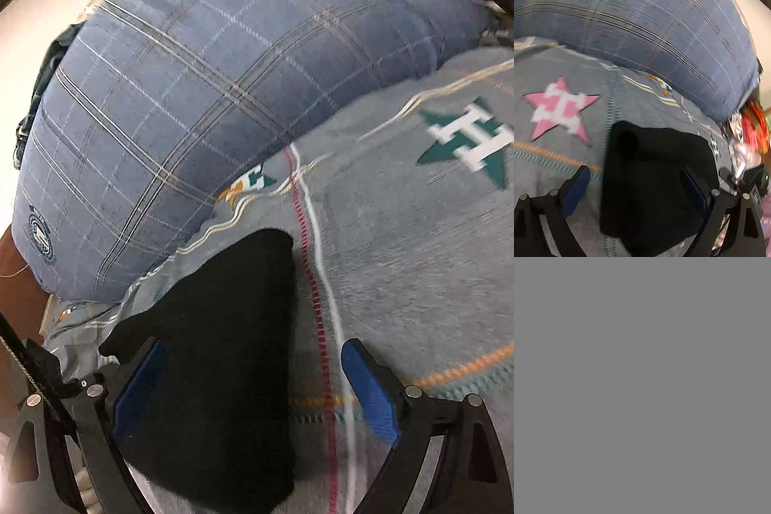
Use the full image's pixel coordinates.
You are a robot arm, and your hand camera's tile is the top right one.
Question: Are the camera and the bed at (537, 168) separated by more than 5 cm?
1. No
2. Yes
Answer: 2

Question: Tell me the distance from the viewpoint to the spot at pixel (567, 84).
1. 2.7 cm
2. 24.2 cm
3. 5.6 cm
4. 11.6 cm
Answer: 4

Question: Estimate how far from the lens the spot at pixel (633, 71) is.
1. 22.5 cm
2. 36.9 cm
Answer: 1

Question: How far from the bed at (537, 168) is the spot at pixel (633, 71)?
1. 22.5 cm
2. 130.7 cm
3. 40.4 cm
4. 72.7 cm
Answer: 1

